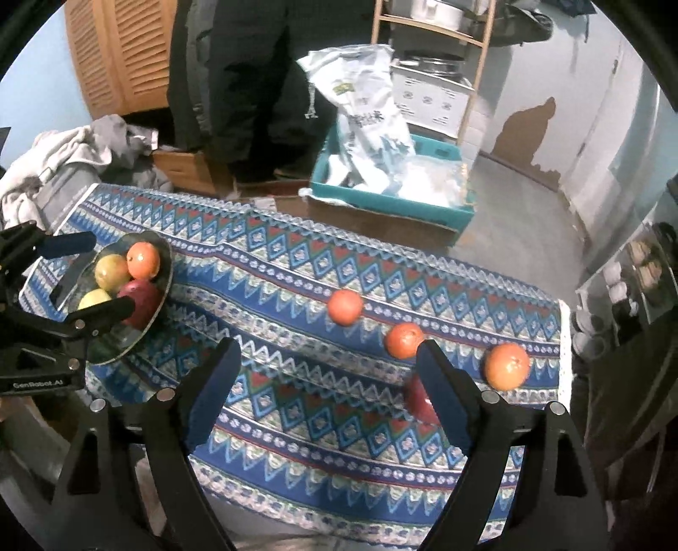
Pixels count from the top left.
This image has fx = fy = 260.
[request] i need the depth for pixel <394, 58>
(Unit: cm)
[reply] Somewhere near 55.2 cm.
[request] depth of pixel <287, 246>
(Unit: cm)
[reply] 37.9 cm or so.
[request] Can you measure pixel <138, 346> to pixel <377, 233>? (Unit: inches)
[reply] ~20.1 in
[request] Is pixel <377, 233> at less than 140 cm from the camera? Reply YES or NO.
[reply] YES
